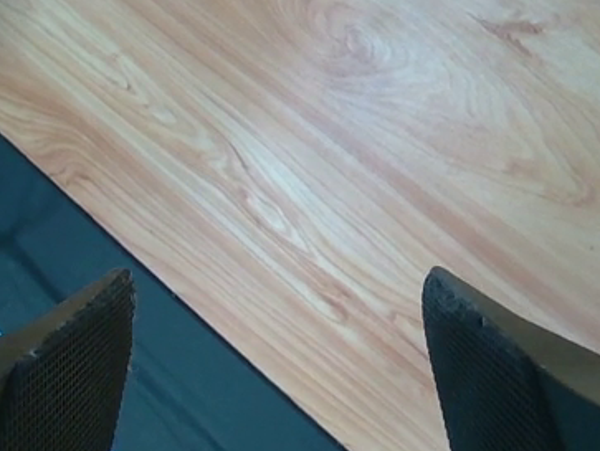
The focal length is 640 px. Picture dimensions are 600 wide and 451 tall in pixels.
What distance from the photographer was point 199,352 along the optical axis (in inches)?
13.65

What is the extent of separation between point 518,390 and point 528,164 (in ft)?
0.569

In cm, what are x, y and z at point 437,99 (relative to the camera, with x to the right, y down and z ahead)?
(5.6, -5.1, 26.1)

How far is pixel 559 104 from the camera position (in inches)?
9.45

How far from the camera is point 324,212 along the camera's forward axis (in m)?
0.295

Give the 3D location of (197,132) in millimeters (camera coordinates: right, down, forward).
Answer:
(-51, -47, 319)

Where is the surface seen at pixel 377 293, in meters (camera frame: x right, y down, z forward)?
(0.035, 0.030, 0.292)

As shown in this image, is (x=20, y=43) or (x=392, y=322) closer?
(x=392, y=322)

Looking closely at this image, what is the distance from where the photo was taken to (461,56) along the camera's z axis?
0.252 m

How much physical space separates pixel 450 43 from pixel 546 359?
186mm

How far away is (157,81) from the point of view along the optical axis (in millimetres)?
324

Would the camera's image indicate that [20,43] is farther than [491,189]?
Yes

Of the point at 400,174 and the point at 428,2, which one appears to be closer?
the point at 428,2

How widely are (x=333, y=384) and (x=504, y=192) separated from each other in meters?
0.125

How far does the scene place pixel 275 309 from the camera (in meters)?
0.320

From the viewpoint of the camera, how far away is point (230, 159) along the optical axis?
1.029ft

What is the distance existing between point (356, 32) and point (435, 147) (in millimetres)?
60

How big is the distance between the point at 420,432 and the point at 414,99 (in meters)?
0.150

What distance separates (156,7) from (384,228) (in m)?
0.158

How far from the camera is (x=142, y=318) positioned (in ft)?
1.181

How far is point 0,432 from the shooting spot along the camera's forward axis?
80 millimetres

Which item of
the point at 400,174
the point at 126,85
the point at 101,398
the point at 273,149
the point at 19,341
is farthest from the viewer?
the point at 126,85

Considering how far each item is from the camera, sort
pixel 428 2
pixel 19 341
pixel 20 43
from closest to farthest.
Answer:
pixel 19 341, pixel 428 2, pixel 20 43
